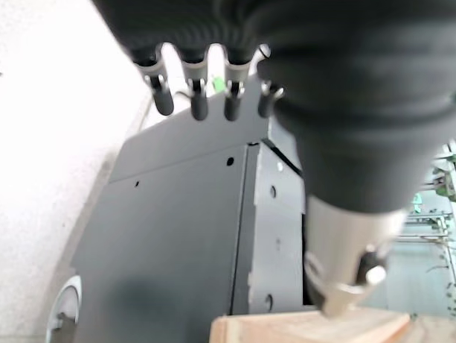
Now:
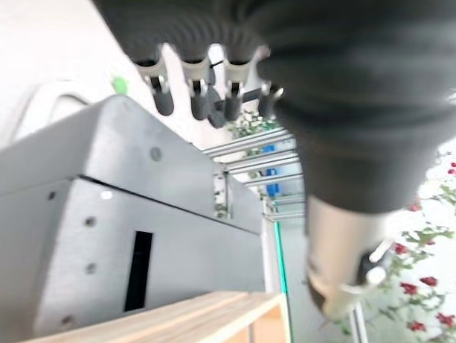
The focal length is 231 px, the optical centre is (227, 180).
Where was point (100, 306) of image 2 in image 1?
[286, 290]
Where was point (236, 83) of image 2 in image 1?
on the gripper
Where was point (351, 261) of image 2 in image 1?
on the gripper
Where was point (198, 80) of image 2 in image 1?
on the gripper
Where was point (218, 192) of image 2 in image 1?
hidden
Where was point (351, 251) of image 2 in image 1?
on the gripper
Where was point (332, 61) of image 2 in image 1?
on the gripper
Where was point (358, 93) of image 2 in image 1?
on the gripper
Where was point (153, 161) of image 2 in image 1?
hidden
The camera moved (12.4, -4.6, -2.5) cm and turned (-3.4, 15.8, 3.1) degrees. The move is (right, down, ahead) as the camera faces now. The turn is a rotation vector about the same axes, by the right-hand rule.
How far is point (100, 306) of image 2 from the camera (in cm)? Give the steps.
Same point in image 1: (286, 290)
Lens distortion: small
With the camera's turn undone = (286, 290) rotated by (3.4, -15.8, -3.1) degrees = (226, 269)
Shift in x = 226 - 100 = 126 px
Pixels from centre = 226 - 227 = -1 px
Depth = (focal length * move right - pixels from centre * move ahead) / shift = (231 * 12.4 - (-1) * (-2.5)) / 126 = (2864.4 - 2.5) / 126 = 2861.9 / 126 = 22.7 cm
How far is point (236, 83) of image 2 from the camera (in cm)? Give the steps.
Same point in image 1: it moves with the camera, so can't triangulate
Depth ~ 14.0 cm
